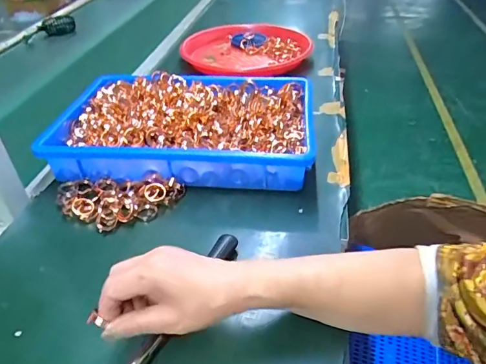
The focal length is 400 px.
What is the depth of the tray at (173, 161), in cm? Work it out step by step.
Opposite edges: (33, 141), (316, 146)
True size ≈ 42.6 cm
Size in pixels = √((316 − 33)² + (146 − 141)²) = 283 px
Distance from the camera = focal length × true size / size in pixels = 400 × 42.6 / 283 = 60.2 cm
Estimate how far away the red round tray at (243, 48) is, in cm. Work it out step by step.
Opposite edges: (179, 50), (312, 50)
True size ≈ 30.9 cm
Size in pixels = 312 − 179 = 133 px
Distance from the camera = focal length × true size / size in pixels = 400 × 30.9 / 133 = 92.9 cm
